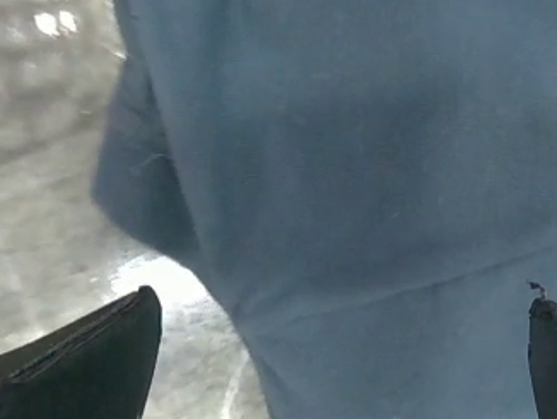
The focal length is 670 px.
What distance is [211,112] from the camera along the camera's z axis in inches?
7.15

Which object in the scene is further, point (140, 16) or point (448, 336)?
point (448, 336)

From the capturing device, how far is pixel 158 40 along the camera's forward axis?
0.171 meters

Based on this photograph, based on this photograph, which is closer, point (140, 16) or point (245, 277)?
point (140, 16)

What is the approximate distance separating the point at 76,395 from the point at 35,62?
0.100 meters

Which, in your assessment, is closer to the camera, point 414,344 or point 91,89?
point 91,89

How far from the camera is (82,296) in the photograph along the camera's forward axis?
0.653 feet

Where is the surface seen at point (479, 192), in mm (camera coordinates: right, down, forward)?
(58, -5, 189)

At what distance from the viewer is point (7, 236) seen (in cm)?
19.4

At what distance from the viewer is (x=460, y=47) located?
0.580 ft

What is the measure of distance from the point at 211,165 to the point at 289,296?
0.045m

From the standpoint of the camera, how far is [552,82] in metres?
0.178

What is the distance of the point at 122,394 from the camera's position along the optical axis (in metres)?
0.131

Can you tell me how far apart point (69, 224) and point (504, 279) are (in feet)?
0.417

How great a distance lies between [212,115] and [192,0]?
3.0 cm

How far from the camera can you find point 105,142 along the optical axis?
0.610 feet

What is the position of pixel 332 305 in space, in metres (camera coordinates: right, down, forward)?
(0.016, 0.029, 0.199)

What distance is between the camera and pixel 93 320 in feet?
0.421

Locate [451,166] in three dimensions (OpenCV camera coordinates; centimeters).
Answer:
(5.0, -1.2, 18.7)

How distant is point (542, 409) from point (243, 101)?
4.22 inches

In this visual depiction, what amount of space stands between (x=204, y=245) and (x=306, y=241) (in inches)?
1.14
